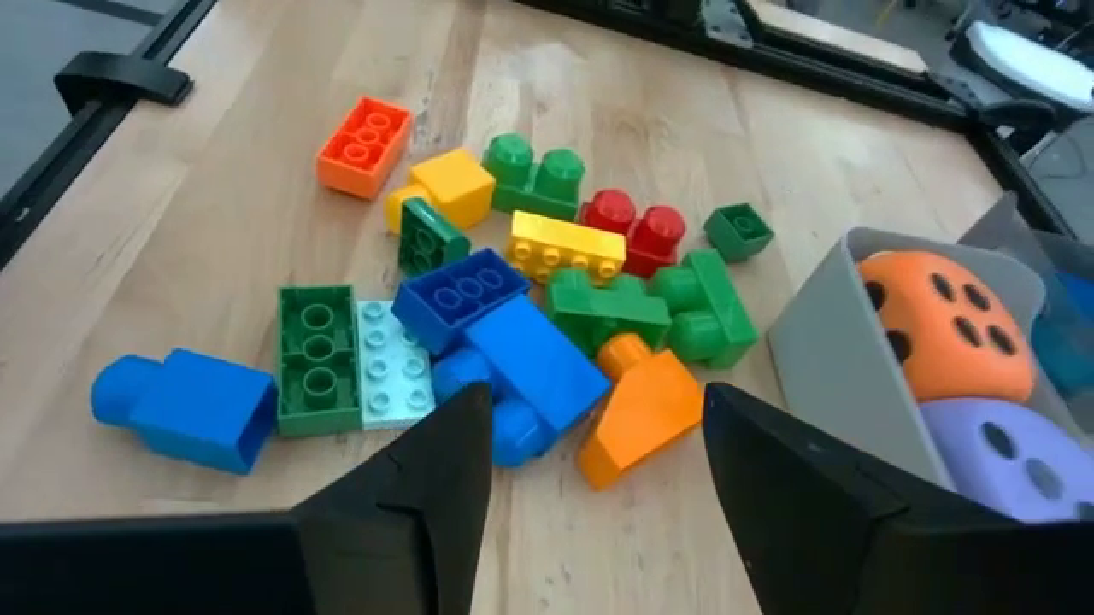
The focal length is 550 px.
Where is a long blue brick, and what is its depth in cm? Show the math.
Pixel: (185, 407)
Opposite edges: (169, 456), (197, 353)
Apparent size = √((197 - 169)² + (456 - 353)²) = 107 px
True size ≈ 4.1 cm
Distance from the camera = focal length · true size / apparent size = 550 · 4.1 / 107 = 21.1 cm
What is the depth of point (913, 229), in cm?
46.5
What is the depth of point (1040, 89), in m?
1.622
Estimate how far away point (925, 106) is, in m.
0.585
